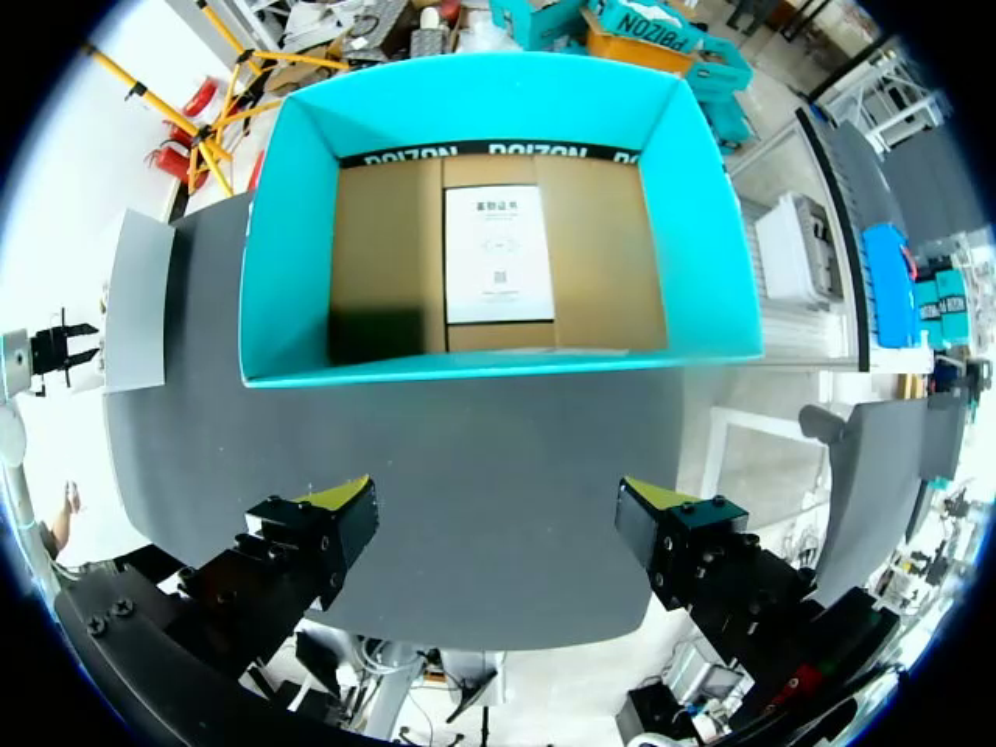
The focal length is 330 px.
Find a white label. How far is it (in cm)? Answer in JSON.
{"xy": [500, 280], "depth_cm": 34.7}
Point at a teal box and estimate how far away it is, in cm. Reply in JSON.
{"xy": [593, 101], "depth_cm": 24.4}
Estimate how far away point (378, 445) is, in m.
0.348
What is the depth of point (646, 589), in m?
0.358
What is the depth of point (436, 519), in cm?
34.9
